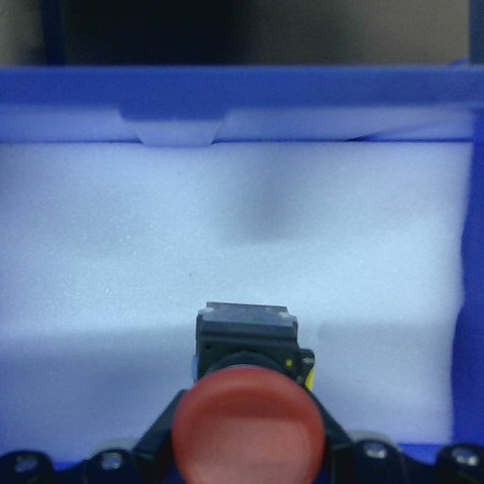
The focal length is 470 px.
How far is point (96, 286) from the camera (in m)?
0.250
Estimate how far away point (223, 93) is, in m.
0.130
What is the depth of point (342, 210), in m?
0.251
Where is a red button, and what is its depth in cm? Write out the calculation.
Pixel: (247, 426)
Edge pixels: (172, 425), (322, 425)
Size in pixels = 322 - 172 = 150 px
Actual size: about 4.1 cm
Depth = focal length * actual size / size in pixels = 470 * 4.1 / 150 = 12.8 cm
